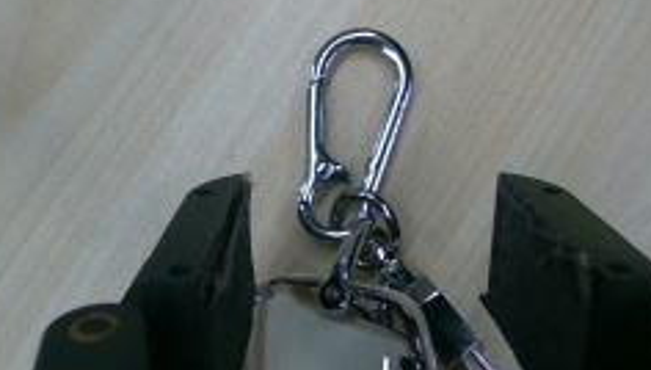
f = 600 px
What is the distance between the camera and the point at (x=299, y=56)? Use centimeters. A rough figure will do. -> roughly 13cm
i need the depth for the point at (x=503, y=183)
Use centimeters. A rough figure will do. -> roughly 10cm
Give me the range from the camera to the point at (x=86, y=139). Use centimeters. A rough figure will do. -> roughly 13cm
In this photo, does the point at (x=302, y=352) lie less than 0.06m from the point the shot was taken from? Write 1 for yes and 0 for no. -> 0
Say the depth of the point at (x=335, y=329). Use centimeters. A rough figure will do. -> roughly 11cm
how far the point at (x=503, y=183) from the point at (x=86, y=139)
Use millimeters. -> roughly 92mm
